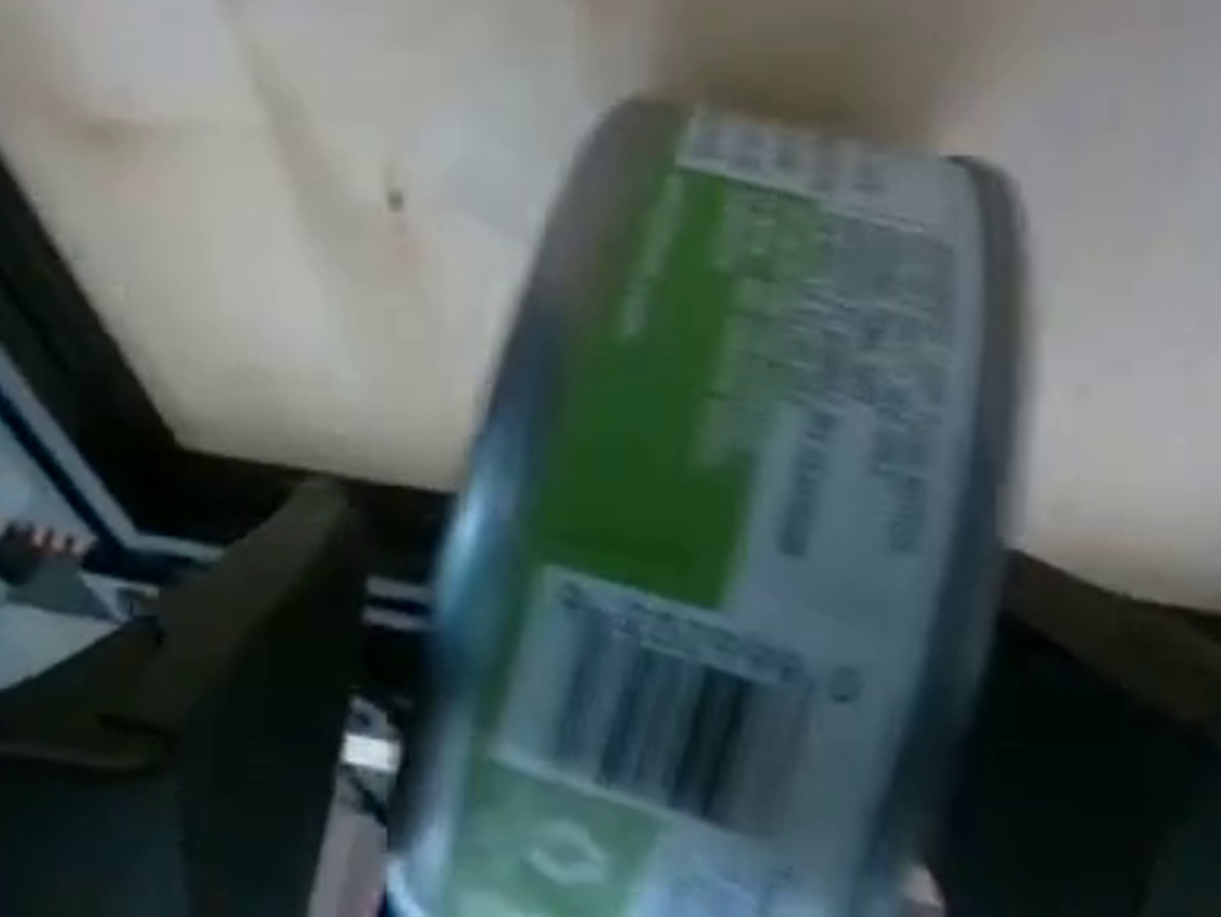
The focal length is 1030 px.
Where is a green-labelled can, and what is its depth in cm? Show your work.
Location: (746, 537)
Endpoints: (461, 497), (998, 592)
Size in the image = √((998 − 461)² + (592 − 497)²) = 545 px
True size ≈ 3.7 cm
Depth = focal length × true size ÷ size in the image = 1030 × 3.7 ÷ 545 = 7.0 cm
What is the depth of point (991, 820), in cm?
7.6
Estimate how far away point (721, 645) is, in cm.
6.7
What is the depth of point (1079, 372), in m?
0.128
